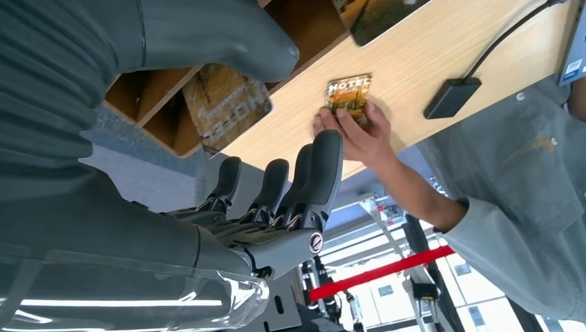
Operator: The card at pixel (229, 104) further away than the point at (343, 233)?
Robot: No.
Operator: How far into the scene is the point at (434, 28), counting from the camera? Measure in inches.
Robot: 12.6 inches from the camera.
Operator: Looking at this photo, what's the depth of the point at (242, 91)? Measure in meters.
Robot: 0.158 meters from the camera.
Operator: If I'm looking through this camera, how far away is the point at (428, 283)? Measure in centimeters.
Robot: Roughly 229.7 centimeters.
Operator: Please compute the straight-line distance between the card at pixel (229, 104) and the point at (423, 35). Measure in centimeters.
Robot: That's roughly 26.6 centimeters.
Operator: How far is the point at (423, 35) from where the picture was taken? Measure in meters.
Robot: That's 0.326 meters.
